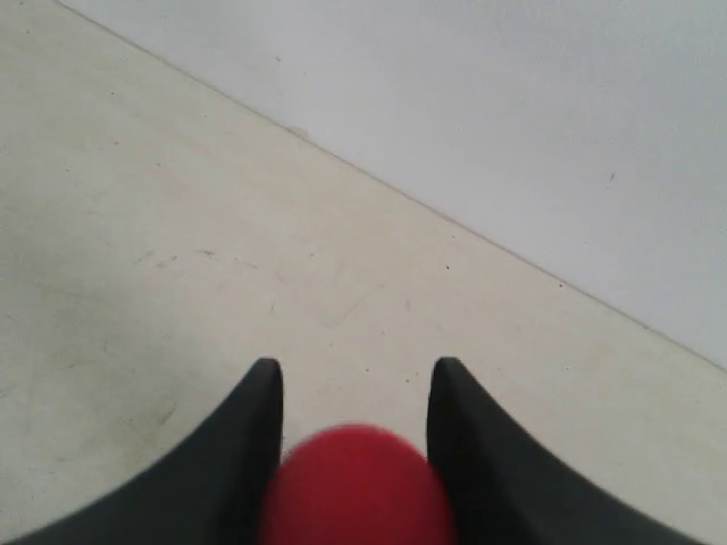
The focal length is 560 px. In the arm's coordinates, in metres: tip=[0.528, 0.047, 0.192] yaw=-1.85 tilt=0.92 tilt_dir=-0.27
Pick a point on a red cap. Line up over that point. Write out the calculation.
Red cap: pixel (354, 487)
Spot straight below the gripper: (351, 523)
Gap right in the picture ~ -0.001 m
Gap up in the picture ~ -0.021 m (measured parallel to the ground, though from here the point appears above the landing spot)
Picture right, in the arm's axes = (cos(yaw), sin(yaw)) = (cos(-1.85), sin(-1.85)) = (-0.276, -0.961)
Picture up, in the arm's axes = (-sin(yaw), cos(yaw)) = (0.961, -0.276)
Move = gap right * picture right + gap up * picture up = -0.001 * (-0.276, -0.961) + (-0.021) * (0.961, -0.276) = (-0.020, 0.007) m
Goal = tip + move = (0.528, 0.047) + (-0.020, 0.007) = (0.508, 0.054) m
Distance to move = sqrt((-0.020)**2 + 0.007**2) = 0.021 m
Already lined up (within 0.02 m)? 0.021 >= 0.02, so no
